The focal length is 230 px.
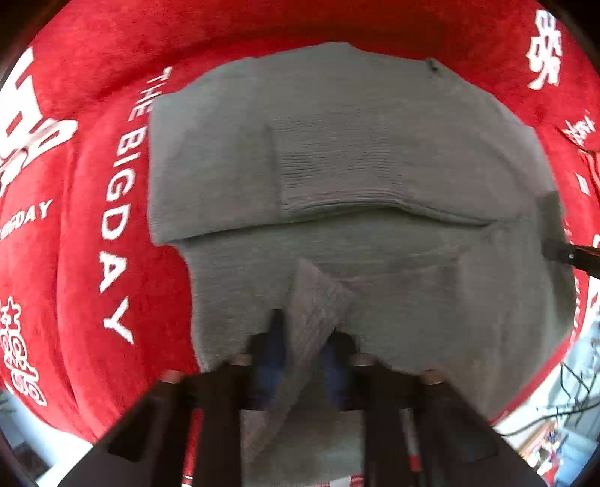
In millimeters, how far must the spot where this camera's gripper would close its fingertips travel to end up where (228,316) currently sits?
44

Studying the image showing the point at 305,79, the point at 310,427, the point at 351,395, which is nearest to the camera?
the point at 351,395

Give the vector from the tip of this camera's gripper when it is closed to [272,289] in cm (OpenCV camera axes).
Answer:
(-1.6, -1.4, 0.4)

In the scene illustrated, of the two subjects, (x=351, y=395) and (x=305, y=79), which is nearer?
(x=351, y=395)

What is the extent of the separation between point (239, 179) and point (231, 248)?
4.4 cm

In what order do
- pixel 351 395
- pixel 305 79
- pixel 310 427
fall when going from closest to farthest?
1. pixel 351 395
2. pixel 310 427
3. pixel 305 79

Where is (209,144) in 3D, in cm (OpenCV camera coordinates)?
(-6.5, -7.8, 14.3)

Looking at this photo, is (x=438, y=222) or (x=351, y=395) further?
(x=438, y=222)

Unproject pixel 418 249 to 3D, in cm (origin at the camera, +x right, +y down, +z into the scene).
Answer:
(7.7, -0.3, 13.7)

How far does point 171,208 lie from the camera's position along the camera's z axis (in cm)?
13.6

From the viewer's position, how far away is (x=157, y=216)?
136 millimetres

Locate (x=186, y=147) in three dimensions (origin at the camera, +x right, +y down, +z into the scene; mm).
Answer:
(-85, -79, 143)

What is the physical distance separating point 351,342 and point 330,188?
84 millimetres

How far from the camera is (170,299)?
14.8 centimetres

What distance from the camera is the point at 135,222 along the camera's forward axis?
158 millimetres

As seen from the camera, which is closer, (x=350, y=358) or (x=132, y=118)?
(x=350, y=358)

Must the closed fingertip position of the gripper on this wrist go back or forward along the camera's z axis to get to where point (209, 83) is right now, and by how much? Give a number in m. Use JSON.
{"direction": "forward", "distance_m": 0.031}

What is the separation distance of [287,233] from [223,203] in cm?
4.4

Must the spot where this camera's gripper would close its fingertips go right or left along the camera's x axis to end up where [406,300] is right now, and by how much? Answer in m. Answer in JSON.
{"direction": "right", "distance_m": 0.066}

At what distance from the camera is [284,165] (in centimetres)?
13.5

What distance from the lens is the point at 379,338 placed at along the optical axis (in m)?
0.126

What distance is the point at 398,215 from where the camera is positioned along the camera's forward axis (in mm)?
142

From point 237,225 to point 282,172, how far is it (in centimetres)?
4.2

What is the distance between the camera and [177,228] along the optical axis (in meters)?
0.134

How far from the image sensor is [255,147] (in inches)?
5.55

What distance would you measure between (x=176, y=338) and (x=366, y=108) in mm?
231

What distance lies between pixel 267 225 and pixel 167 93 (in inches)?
8.38
